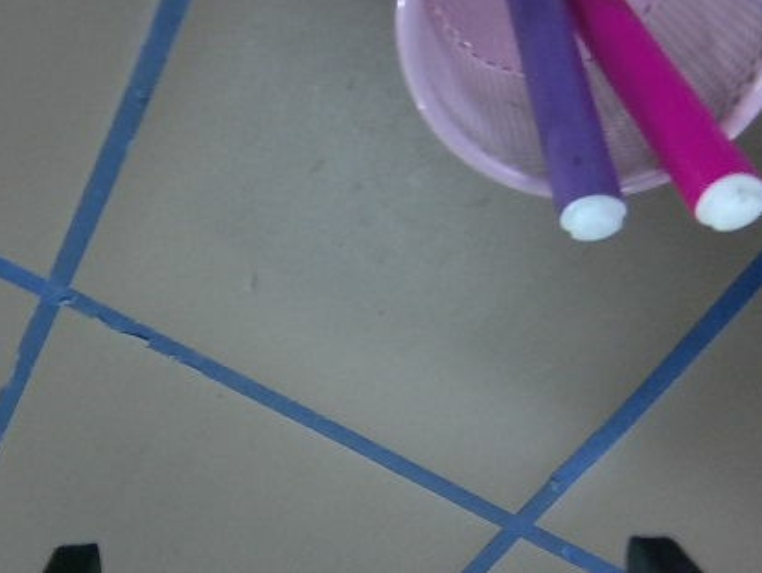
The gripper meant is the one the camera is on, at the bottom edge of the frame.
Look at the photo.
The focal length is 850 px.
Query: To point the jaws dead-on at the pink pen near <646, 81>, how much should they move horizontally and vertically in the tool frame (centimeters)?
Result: right 8.9 centimeters; up 9.7 centimeters
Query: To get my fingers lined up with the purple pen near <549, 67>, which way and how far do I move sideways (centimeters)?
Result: right 6.4 centimeters
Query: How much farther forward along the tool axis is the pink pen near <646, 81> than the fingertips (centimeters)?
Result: 9.4 centimeters
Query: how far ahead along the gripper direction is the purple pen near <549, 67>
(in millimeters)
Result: 104 millimeters
